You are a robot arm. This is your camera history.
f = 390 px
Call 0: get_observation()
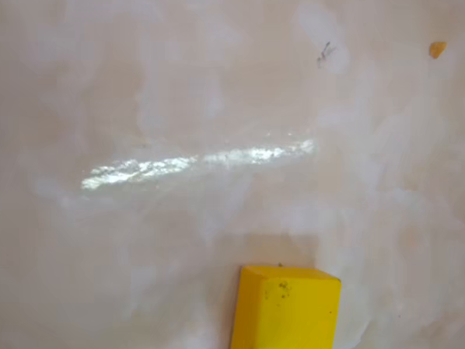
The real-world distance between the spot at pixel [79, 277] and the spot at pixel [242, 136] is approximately 0.06 metres.
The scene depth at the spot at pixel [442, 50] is 0.15 metres.
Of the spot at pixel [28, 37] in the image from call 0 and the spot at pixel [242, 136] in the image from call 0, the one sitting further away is the spot at pixel [242, 136] in the image from call 0.
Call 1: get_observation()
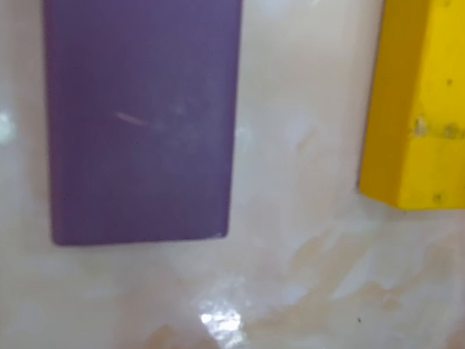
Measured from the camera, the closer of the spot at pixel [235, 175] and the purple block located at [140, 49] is the purple block located at [140, 49].
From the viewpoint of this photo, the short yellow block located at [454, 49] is 0.08 metres away.
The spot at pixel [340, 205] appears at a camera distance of 0.09 metres.
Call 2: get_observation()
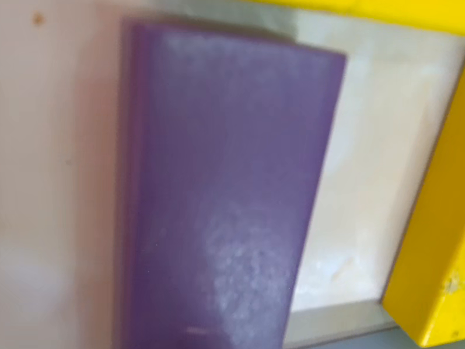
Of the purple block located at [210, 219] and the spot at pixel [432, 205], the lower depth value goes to the purple block located at [210, 219].
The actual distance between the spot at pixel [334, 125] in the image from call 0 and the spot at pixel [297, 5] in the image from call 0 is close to 0.04 metres.
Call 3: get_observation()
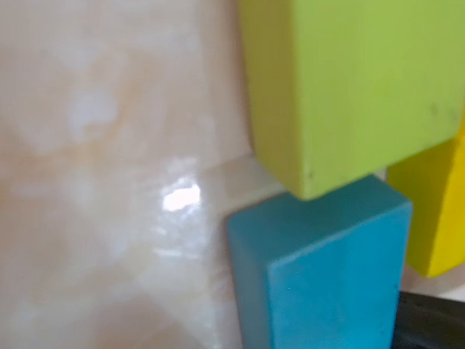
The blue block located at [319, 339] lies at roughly 0.07 metres from the camera.
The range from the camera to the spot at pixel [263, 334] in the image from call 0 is 0.11 metres.
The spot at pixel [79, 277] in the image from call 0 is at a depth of 0.10 metres.
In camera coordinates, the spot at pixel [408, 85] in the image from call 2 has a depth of 0.08 metres.
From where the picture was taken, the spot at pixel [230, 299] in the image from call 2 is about 0.06 metres away.
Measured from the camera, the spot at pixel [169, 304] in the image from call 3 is 0.07 metres away.
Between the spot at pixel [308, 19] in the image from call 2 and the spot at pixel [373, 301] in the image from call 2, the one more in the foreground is the spot at pixel [308, 19] in the image from call 2.
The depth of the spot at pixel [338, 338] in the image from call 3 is 0.07 metres.
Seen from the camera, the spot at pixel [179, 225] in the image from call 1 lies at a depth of 0.06 metres.
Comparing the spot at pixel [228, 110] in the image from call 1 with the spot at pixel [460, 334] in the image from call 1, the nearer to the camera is the spot at pixel [228, 110] in the image from call 1.
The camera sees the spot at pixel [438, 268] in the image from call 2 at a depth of 0.08 metres.
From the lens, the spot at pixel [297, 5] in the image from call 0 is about 0.13 metres away.
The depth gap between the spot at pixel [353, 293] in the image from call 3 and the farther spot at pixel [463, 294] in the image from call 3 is 0.05 metres.
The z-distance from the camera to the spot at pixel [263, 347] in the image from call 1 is 0.09 metres.
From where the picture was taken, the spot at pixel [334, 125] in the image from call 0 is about 0.13 metres away.
